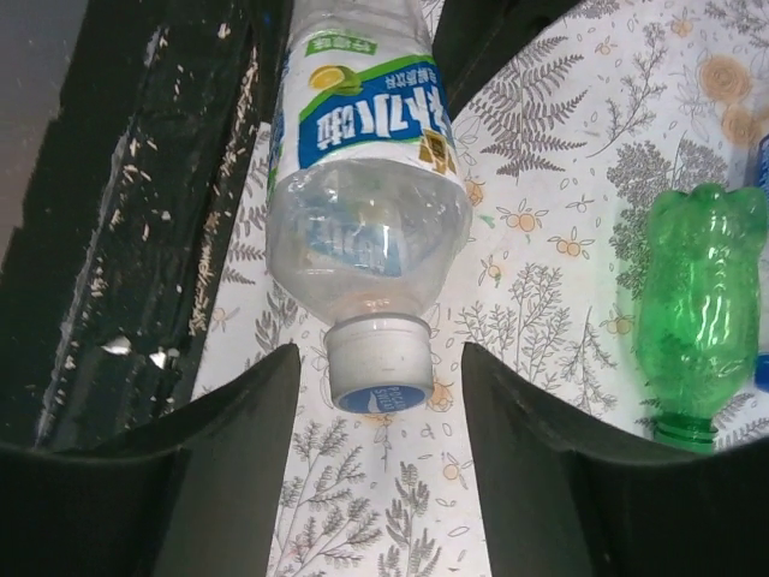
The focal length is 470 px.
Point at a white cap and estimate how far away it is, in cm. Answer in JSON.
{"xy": [380, 361], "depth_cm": 12.9}
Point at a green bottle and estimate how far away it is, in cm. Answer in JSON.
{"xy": [698, 319], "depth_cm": 26.5}
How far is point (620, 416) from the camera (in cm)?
30.2
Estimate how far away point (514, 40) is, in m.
0.167
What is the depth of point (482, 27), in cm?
16.8
